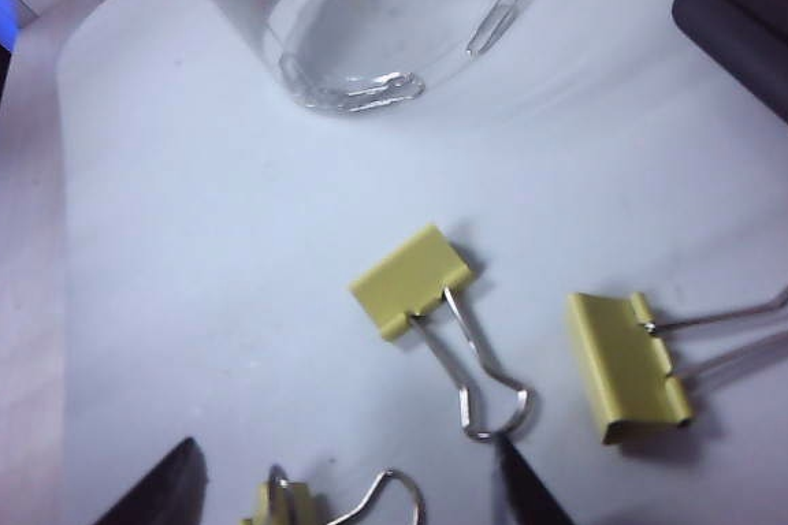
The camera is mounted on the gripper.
Which answer, left or right, is the mistaken side of the gripper where the yellow clip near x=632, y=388 sits in the camera view?
Answer: Left
Which side should I shove the yellow clip from, left or right, so it slides out of the frame across the more distant side edge?
Answer: Right
